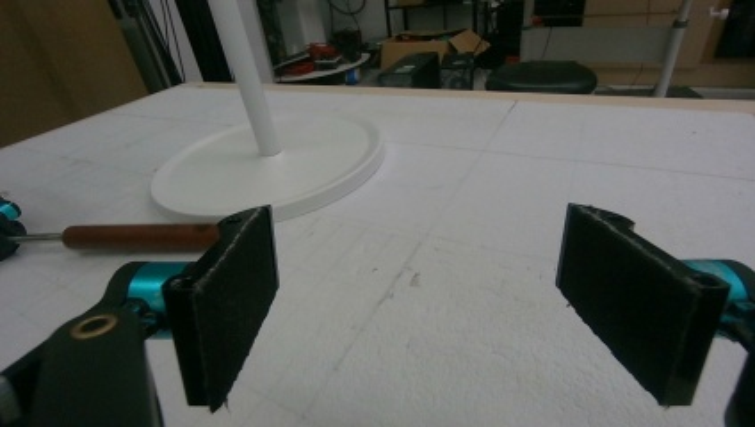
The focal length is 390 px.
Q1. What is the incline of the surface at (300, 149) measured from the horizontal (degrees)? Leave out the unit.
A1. 1

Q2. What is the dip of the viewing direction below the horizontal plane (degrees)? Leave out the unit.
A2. 33

